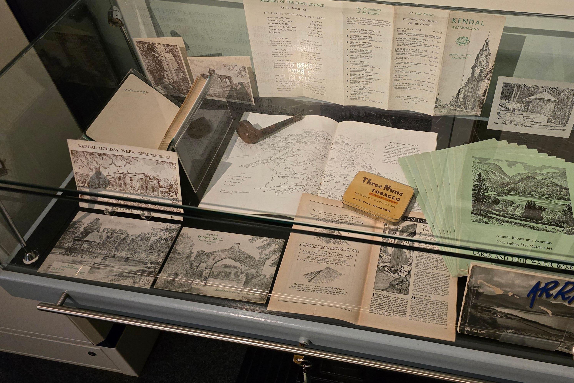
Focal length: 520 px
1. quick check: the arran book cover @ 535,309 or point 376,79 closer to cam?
arran book cover @ 535,309
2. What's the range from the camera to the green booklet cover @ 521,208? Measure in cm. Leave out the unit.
76
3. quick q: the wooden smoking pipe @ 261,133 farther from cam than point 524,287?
yep
